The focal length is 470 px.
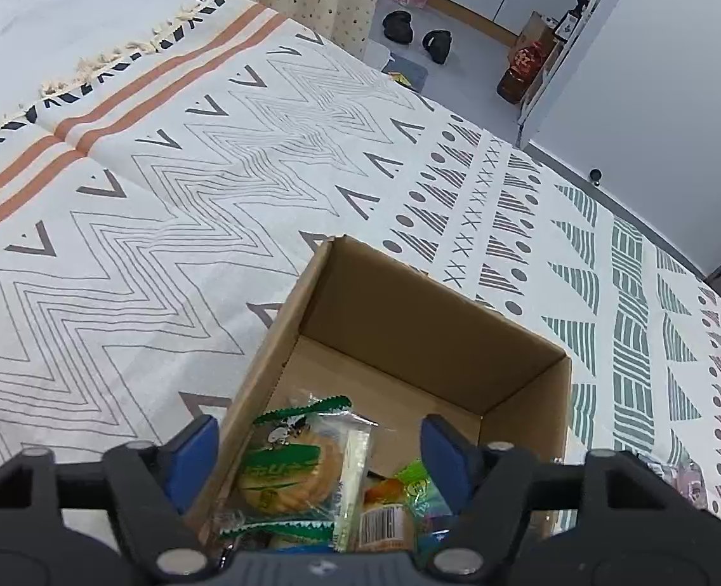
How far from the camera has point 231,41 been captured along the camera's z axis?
544mm

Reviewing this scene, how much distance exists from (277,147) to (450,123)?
0.821 ft

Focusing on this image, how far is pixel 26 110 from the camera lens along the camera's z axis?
1.174ft

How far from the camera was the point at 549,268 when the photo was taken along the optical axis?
468 millimetres

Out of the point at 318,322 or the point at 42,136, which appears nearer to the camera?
the point at 318,322

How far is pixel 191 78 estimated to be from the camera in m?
0.47

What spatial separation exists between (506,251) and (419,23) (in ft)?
6.53

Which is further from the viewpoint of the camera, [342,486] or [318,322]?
[318,322]

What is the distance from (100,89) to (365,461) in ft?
1.49

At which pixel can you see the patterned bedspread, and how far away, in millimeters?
[136,218], 338 millimeters

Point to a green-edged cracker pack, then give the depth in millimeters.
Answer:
[301,470], 210 millimeters

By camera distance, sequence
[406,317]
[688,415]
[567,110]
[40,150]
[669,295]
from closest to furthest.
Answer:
[406,317], [40,150], [688,415], [669,295], [567,110]

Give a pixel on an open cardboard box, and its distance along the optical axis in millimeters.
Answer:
(428, 324), 267 millimeters

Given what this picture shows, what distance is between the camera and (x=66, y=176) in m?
0.34

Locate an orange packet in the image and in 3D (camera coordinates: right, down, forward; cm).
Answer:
(383,515), at (1.3, 11.2, 22.0)

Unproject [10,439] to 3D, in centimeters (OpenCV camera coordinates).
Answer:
(-19.7, 8.2, 20.4)

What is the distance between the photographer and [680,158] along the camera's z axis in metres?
1.27

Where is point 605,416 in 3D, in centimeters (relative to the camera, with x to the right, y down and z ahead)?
(22.3, 10.8, 37.3)

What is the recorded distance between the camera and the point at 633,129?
1.29 meters

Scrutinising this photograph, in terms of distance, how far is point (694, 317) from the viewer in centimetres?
52.6

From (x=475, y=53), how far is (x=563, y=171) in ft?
2.96
